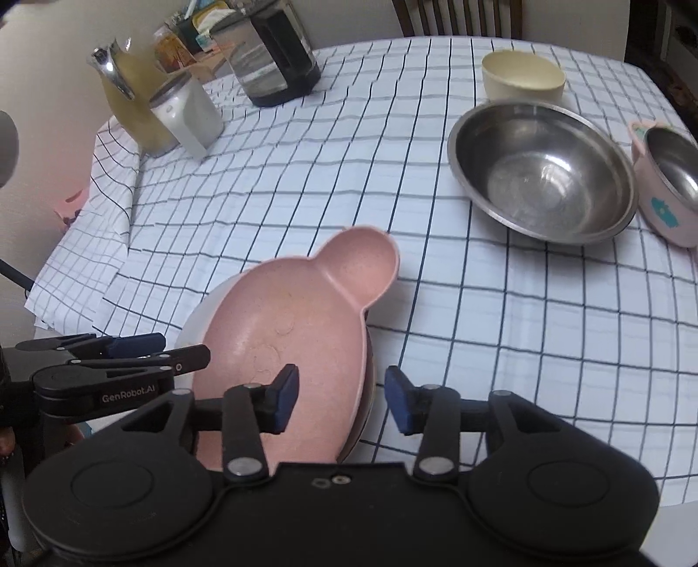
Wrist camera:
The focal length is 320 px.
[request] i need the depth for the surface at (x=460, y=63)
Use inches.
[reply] About 15.8 inches
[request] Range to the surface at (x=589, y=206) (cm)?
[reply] About 24.9 centimetres
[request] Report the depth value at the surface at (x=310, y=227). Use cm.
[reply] About 34.7 centimetres
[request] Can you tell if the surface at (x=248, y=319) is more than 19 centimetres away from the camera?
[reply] Yep
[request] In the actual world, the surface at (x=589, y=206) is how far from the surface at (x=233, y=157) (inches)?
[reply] About 19.1 inches
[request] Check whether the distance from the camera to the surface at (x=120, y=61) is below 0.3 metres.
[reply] Nope
